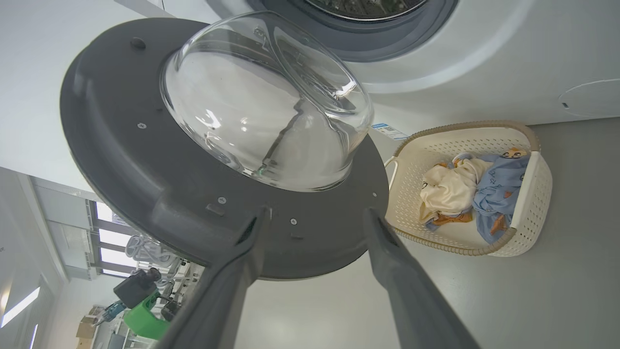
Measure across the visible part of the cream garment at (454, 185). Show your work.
Real span ≈ 8.3 cm
Edge pixels: (451, 169), (460, 213)
Apparent span = √((460 − 451)² + (213 − 169)²) = 45 px
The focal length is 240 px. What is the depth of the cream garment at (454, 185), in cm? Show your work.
Depth = focal length × real span / apparent span = 240 × 8.3 / 45 = 44.3 cm
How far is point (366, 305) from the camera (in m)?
0.603
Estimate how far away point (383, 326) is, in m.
0.532
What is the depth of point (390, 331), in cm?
51.9
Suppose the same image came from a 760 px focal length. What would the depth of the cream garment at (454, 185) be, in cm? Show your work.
Depth = focal length × real span / apparent span = 760 × 8.3 / 45 = 140.2 cm
